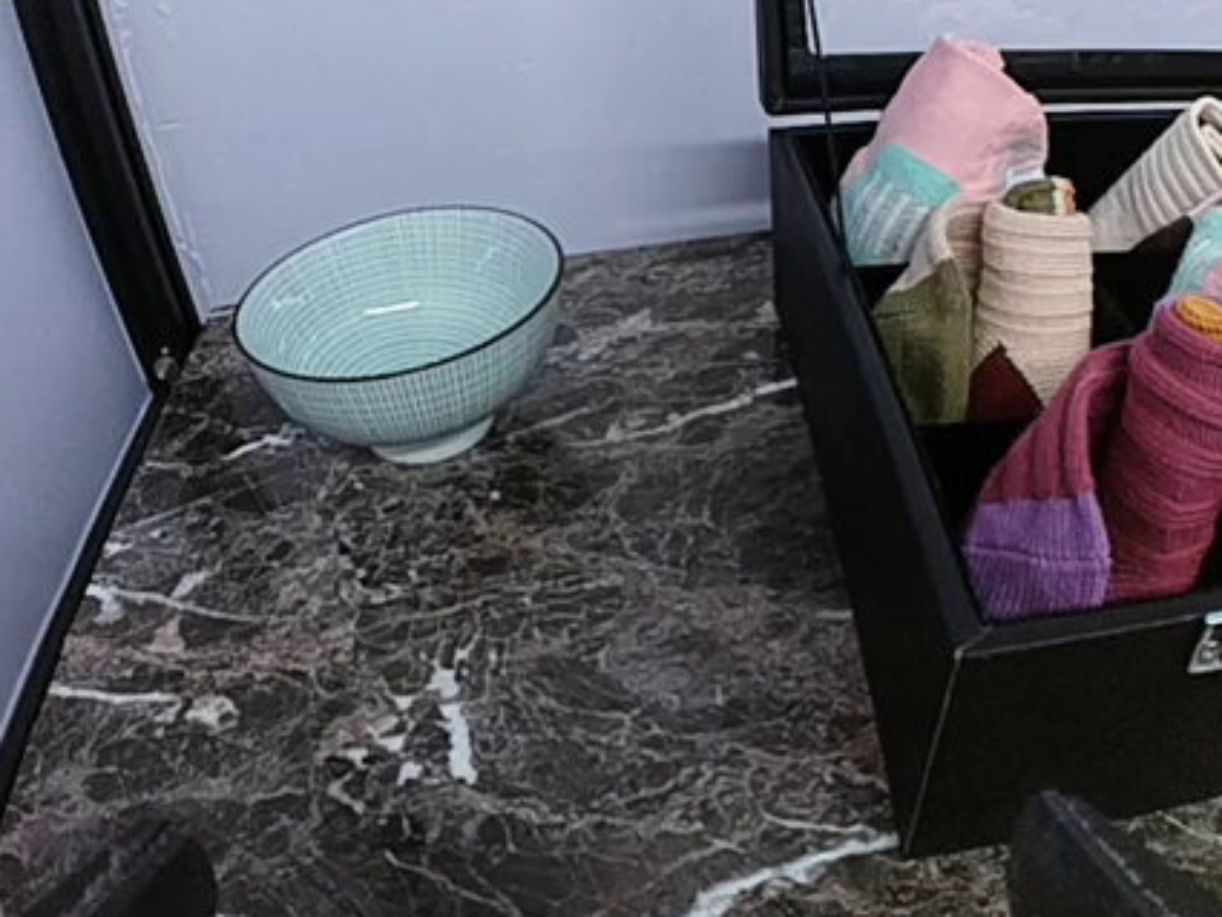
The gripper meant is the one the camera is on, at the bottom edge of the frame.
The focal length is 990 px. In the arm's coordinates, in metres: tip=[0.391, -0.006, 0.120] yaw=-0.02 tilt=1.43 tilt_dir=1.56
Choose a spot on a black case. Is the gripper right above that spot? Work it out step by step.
Black case: pixel (1091, 708)
Spot straight below the gripper: below the picture
Offset right in the picture ≈ 0.085 m
Offset up in the picture ≈ 0.052 m
Picture right, in the arm's axes = (cos(yaw), sin(yaw)) = (cos(-0.02), sin(-0.02)) = (1.000, -0.020)
Picture up, in the arm's axes = (-sin(yaw), cos(yaw)) = (0.020, 1.000)
Move = offset right × picture right + offset up × picture up = 0.085 × (1.000, -0.020) + 0.052 × (0.020, 1.000) = (0.086, 0.050) m
Target = tip + move = (0.391, -0.006) + (0.086, 0.050) = (0.477, 0.044) m
Length of the move = √(0.086² + 0.050²) = 0.099 m
Lined up (within 0.02 m)? 0.099 ≥ 0.02, so no
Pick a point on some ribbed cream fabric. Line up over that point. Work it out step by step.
Ribbed cream fabric: pixel (1033, 309)
Spot straight below the gripper: below the picture
Offset right in the picture ≈ 0.116 m
Offset up in the picture ≈ 0.176 m
Picture right, in the arm's axes = (cos(yaw), sin(yaw)) = (cos(-0.02), sin(-0.02)) = (1.000, -0.020)
Picture up, in the arm's axes = (-sin(yaw), cos(yaw)) = (0.020, 1.000)
Move = offset right × picture right + offset up × picture up = 0.116 × (1.000, -0.020) + 0.176 × (0.020, 1.000) = (0.120, 0.174) m
Target = tip + move = (0.391, -0.006) + (0.120, 0.174) = (0.511, 0.168) m
Length of the move = √(0.120² + 0.174²) = 0.211 m
Lined up already (within 0.02 m)? 0.211 ≥ 0.02, so no
